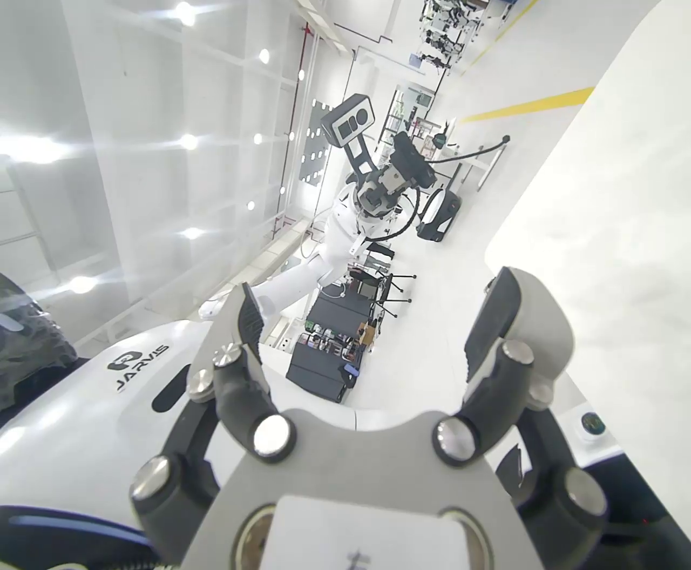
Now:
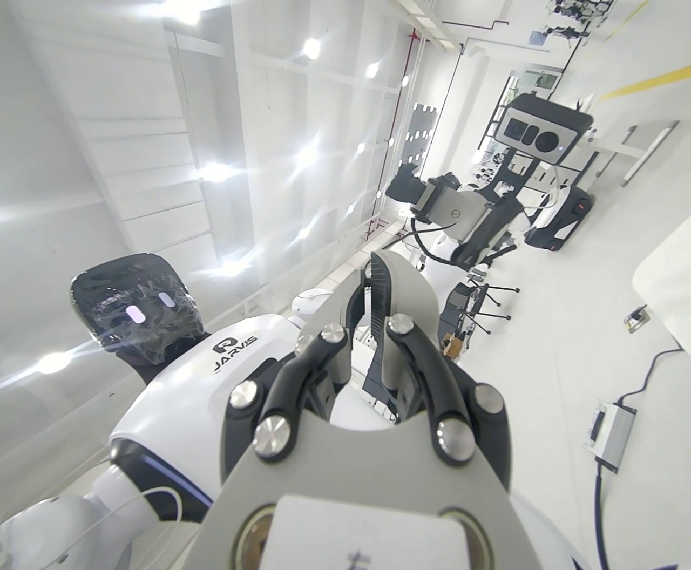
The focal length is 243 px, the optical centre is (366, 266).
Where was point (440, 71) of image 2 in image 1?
[335, 72]
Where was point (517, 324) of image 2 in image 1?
[417, 305]
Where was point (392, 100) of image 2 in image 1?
[289, 92]
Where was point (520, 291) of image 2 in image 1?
[416, 277]
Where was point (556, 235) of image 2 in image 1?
[438, 229]
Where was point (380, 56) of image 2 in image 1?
[274, 44]
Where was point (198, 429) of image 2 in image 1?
[104, 460]
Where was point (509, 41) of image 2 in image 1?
[394, 58]
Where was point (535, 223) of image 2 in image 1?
[423, 219]
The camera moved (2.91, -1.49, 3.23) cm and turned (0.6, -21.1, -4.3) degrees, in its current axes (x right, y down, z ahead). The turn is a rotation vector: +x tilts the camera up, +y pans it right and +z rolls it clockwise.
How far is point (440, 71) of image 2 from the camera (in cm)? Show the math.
In image 1: (335, 72)
Lens distortion: small
With the camera's turn undone = (335, 72) rotated by (-0.6, 21.1, 4.3) degrees = (441, 71)
Disparity in x = 441 - 440 = 1 px, too small to triangulate
Depth: about 709.3 cm
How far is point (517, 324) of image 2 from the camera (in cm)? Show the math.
In image 1: (417, 305)
Lens distortion: small
With the camera's turn undone = (417, 305) rotated by (-0.6, 21.1, 4.3) degrees = (520, 322)
Disparity in x = 520 - 517 = 3 px, too small to triangulate
Depth: about 270.7 cm
